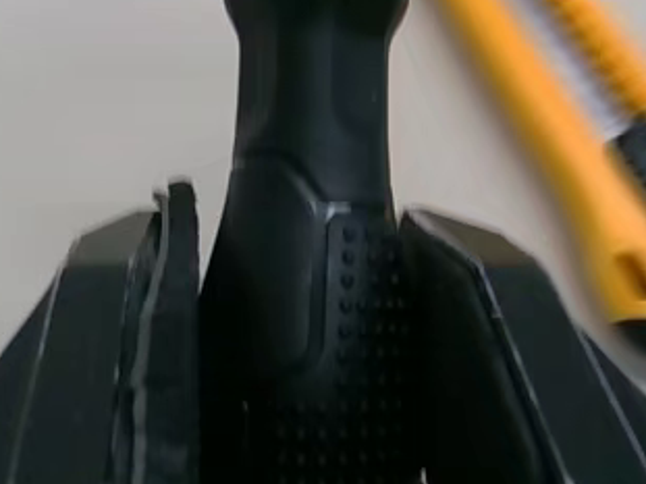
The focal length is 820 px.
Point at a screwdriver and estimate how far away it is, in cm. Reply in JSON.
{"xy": [306, 464], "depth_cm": 7.7}
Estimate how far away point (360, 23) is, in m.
0.09
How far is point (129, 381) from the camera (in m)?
0.06
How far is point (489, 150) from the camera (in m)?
0.17
